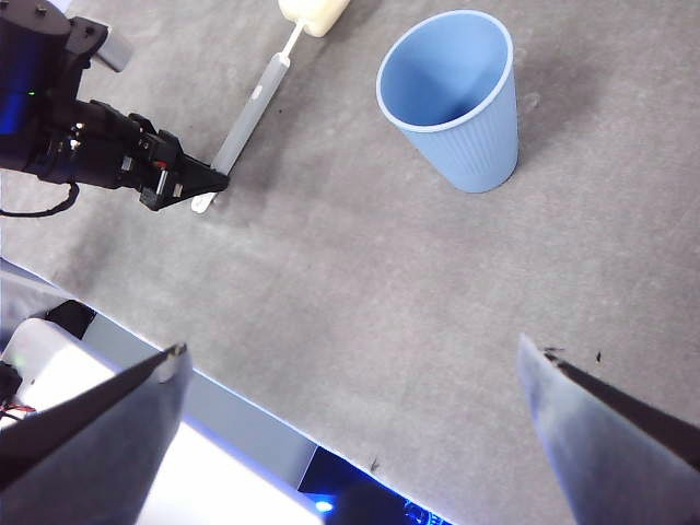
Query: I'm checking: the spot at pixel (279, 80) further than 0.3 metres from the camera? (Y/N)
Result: Y
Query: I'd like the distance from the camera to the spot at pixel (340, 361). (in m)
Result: ~0.377 metres
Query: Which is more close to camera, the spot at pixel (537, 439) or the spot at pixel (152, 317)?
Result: The spot at pixel (537, 439)
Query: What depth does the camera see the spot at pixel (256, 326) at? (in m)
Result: ~0.422 metres
